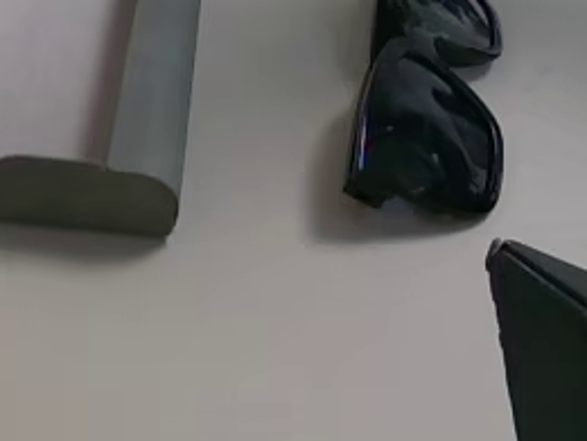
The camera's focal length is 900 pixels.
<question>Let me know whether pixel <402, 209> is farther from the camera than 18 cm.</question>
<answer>yes</answer>
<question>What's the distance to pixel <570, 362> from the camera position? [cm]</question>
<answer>10.6 cm</answer>
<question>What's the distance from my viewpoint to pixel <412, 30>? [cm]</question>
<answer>32.7 cm</answer>
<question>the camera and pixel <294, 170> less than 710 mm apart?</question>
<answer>yes</answer>
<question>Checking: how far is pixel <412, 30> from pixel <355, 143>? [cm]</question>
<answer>6.3 cm</answer>
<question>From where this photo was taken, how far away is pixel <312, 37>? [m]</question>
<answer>0.346 m</answer>
